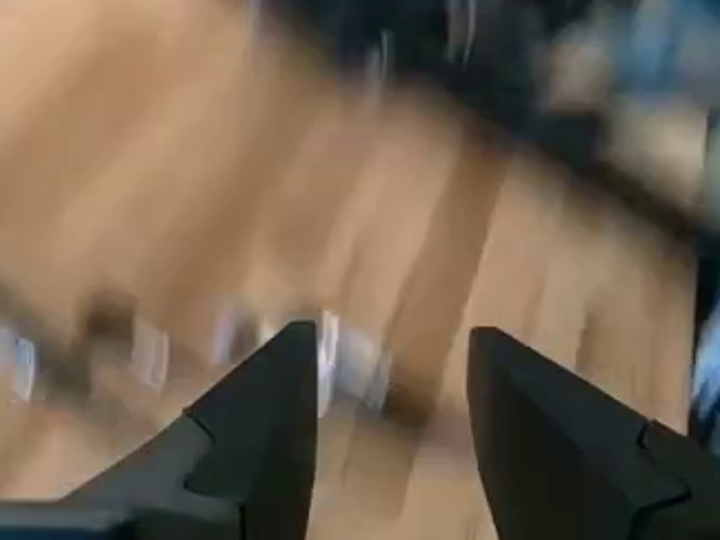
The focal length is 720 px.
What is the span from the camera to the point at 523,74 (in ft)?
1.938

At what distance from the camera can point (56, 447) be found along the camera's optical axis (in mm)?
337

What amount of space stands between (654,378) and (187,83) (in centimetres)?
38.3

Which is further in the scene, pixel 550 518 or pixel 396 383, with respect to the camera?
pixel 396 383

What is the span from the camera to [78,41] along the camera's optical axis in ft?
1.462

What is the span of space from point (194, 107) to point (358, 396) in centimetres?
21.1

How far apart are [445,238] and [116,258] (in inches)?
8.67

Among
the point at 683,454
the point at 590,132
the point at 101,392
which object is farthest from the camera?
the point at 590,132

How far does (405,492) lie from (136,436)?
148 mm

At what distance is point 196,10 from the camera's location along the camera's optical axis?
1.637ft

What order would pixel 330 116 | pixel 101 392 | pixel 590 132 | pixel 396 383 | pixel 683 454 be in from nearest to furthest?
pixel 683 454, pixel 101 392, pixel 396 383, pixel 330 116, pixel 590 132

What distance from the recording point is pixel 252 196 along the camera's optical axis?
0.447 metres

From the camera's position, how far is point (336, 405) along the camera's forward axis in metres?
0.407

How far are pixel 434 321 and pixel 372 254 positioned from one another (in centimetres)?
5.8

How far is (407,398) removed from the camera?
0.427m

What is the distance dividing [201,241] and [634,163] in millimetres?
376

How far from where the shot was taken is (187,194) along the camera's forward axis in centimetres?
42.7

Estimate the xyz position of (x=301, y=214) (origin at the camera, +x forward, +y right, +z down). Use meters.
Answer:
(0.456, -0.038, -0.036)

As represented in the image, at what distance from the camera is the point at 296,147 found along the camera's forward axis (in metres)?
0.479

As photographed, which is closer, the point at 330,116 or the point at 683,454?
the point at 683,454

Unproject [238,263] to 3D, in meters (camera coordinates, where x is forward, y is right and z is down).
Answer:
(0.421, -0.071, -0.004)

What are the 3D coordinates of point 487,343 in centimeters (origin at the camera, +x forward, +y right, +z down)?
(10.1, 1.8, 1.0)

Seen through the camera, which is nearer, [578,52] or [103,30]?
[103,30]
